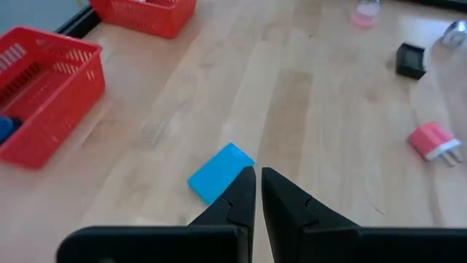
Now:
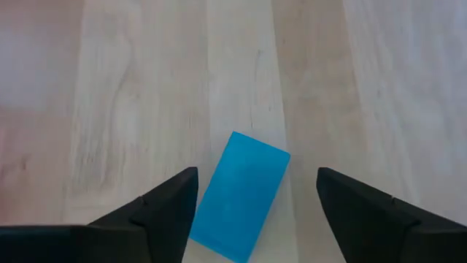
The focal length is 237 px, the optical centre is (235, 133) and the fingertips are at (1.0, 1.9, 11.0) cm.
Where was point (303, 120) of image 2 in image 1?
[268, 149]
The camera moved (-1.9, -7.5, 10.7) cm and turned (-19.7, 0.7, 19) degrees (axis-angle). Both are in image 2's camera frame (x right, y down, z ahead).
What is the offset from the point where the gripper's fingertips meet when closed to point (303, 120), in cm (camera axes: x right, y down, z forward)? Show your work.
Match in image 1: (268, 149)
Lens distortion: small
Without the rotation = (268, 149) rotated by (19.7, -0.7, -19) degrees = (256, 55)
Disparity in y = 55 - 120 = -65 px
Pixels from centre = 55 - 133 = -78 px
Depth = (focal length * move down - pixels from centre * move ahead) / disparity = (237 * (-7.5) - (-78) * 10.7) / (-65) = (-1777.5 - (-834.6)) / (-65) = -942.9 / (-65) = 14.5 cm
Right of the camera = (x - centre x) * depth / focal length = (303 - 235) * 14.5 / 237 = 4.2 cm
Down from the camera = (y - centre y) * depth / focal length = (120 - 133) * 14.5 / 237 = -0.8 cm
From the fingertips = (right, down, depth) - fingertips = (4.2, -0.8, 14.5) - (1.0, 1.9, 11.0) = (3.2, -2.7, 3.5) cm
If I closed now, would that point be between the fingertips? no
